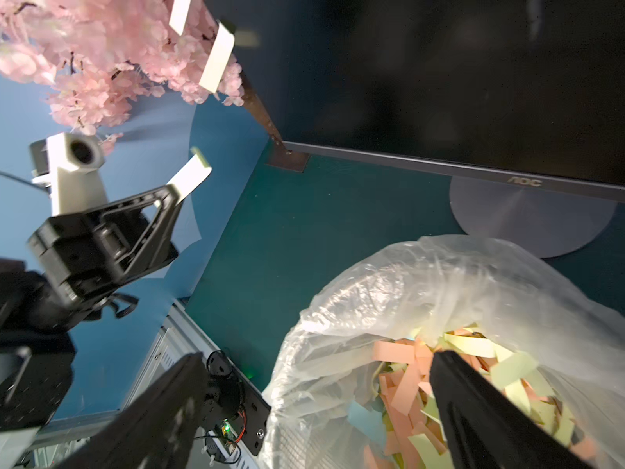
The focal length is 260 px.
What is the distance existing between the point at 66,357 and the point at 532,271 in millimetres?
410

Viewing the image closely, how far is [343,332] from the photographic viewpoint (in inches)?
8.43

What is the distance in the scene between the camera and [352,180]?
1.873 ft

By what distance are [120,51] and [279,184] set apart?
1.351ft

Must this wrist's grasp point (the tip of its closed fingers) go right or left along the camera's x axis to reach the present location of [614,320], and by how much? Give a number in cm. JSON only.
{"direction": "right", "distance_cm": 15.3}

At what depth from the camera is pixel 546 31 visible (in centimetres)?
15.2

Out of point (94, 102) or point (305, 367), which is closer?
point (305, 367)

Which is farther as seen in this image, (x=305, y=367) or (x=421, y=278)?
(x=305, y=367)

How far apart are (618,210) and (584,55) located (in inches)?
12.59

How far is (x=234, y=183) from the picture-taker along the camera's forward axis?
2.461 feet

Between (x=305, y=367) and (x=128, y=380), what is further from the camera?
(x=128, y=380)

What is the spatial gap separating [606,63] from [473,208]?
0.963 feet

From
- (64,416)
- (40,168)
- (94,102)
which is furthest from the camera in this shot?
(64,416)

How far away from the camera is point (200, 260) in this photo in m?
0.75

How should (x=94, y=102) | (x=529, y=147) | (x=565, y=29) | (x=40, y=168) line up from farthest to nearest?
1. (x=94, y=102)
2. (x=40, y=168)
3. (x=529, y=147)
4. (x=565, y=29)

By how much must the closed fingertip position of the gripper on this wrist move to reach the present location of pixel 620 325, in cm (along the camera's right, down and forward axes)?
(15.4, -0.2, 4.0)

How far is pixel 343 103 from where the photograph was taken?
280mm

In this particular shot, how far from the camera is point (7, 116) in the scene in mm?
407

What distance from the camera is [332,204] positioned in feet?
1.90

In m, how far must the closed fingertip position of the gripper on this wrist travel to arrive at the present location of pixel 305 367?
0.13

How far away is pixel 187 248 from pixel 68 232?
513 mm

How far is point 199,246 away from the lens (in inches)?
28.66

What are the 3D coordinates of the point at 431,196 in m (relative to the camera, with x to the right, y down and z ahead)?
(0.217, -0.065, 0.475)

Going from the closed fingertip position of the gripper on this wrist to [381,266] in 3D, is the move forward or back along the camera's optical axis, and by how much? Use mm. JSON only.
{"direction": "forward", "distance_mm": 108}

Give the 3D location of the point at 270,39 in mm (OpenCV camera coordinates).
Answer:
(-44, -191, 267)

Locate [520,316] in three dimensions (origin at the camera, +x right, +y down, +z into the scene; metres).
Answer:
(0.129, 0.047, 0.164)

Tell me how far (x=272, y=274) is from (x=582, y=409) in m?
0.49
